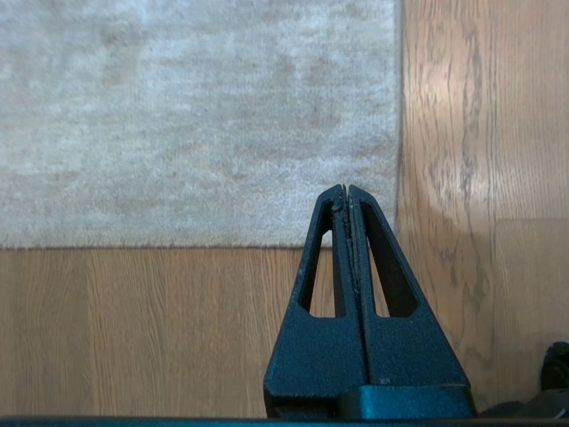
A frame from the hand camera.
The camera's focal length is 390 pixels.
How much deeper does the spot at pixel (25, 246) sit in the image than the spot at pixel (374, 106), in mm? Roughly is fine. Digits only. Answer: 88
How far does the spot at pixel (563, 178) sit from the spot at pixel (25, 246), in mm? Roughly is fine. Digits only. Answer: 846
How far away from the viewer does the spot at pixel (563, 178) sit, in mm? Roughly is fine. Digits only. Answer: 538
Compare the depth of the spot at pixel (35, 315) and the spot at pixel (528, 46); which is closer to the camera? Answer: spot at pixel (528, 46)
Looking at this photo, what's the depth of the spot at pixel (10, 231), in mm? Roughly is fine. Digits only. Answer: 650
What's the distance from my viewpoint to the spot at pixel (284, 260), in mm? Roughly is fine. Digits only. Answer: 596
